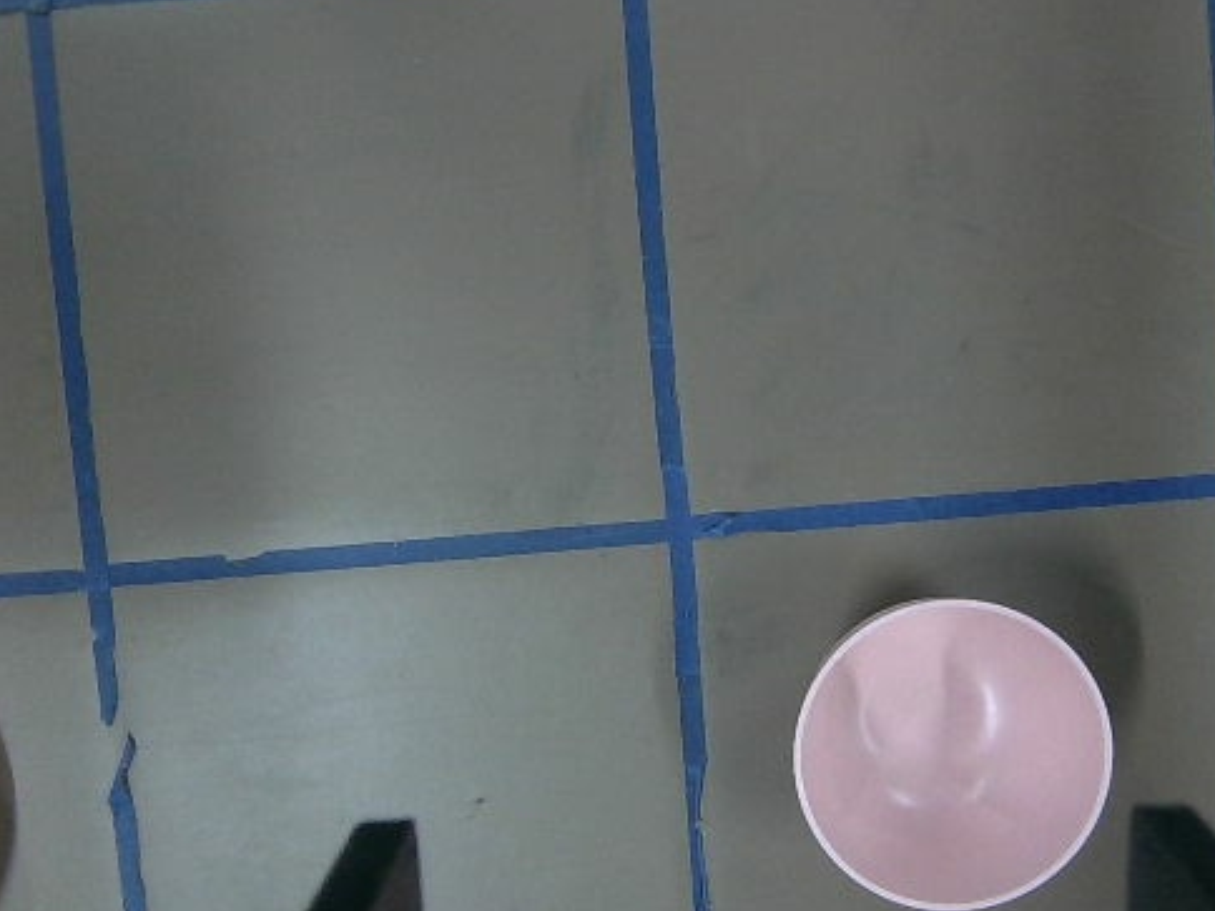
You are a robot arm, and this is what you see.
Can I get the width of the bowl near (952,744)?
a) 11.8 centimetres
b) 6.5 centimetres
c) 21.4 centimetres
a) 11.8 centimetres

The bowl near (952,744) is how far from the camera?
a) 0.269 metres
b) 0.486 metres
b) 0.486 metres

